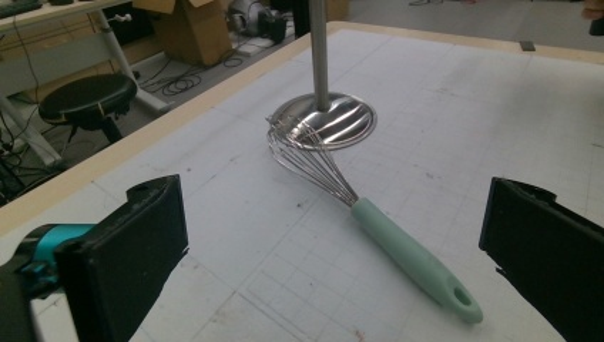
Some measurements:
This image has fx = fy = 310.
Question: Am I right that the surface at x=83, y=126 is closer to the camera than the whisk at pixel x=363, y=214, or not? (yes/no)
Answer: No.

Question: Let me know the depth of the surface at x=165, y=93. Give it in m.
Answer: That's 1.970 metres.

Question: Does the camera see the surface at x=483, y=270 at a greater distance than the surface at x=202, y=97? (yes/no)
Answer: No.

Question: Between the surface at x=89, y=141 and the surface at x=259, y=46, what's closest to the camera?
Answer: The surface at x=89, y=141 is closer to the camera.

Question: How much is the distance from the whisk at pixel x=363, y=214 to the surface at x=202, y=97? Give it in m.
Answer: ~0.370 metres

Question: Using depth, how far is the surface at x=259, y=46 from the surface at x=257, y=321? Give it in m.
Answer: About 2.433 metres apart.

